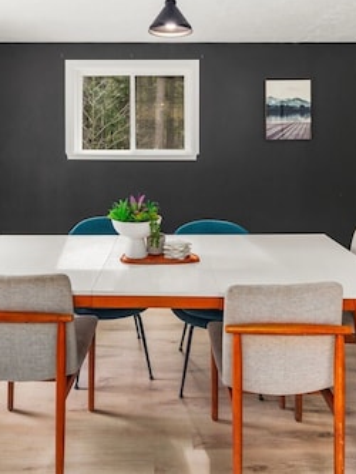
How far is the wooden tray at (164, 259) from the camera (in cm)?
248.6
